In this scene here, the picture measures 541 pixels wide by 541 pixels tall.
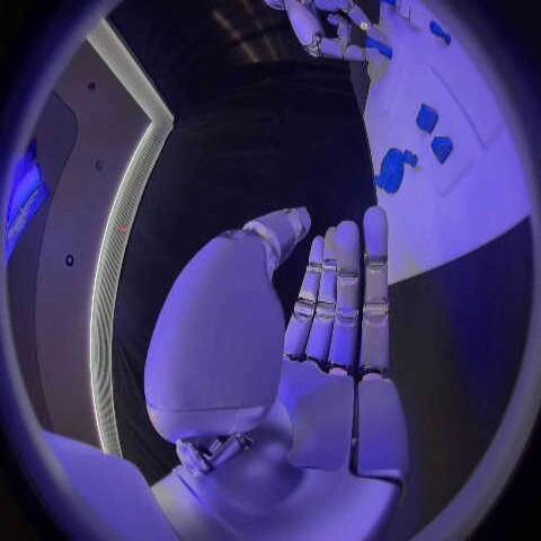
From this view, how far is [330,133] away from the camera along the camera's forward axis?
745 mm

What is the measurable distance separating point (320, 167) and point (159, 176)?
125.4 centimetres

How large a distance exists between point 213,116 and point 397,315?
5.134 ft

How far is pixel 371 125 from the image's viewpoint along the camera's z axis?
0.247 m

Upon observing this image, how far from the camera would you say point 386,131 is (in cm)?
18.5

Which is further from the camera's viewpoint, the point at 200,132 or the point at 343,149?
the point at 200,132

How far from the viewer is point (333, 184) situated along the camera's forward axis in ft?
2.252

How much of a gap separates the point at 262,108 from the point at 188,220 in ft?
2.836

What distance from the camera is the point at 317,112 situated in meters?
0.800

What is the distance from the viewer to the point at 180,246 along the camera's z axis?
78.2 cm

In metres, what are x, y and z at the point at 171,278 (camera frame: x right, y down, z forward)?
(-0.568, 0.045, 0.756)

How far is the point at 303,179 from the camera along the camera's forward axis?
0.724m

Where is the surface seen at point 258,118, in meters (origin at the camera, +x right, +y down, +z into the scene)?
(-0.091, -0.868, 0.886)

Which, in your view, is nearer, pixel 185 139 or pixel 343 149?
pixel 343 149

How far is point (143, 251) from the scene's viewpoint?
2.768ft

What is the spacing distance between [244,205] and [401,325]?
757 mm

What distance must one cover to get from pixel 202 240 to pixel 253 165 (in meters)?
0.451

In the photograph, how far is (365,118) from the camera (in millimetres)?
274

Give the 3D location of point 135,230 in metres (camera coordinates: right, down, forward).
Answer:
(-1.087, -0.248, 0.912)

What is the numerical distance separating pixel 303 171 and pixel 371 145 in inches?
19.80
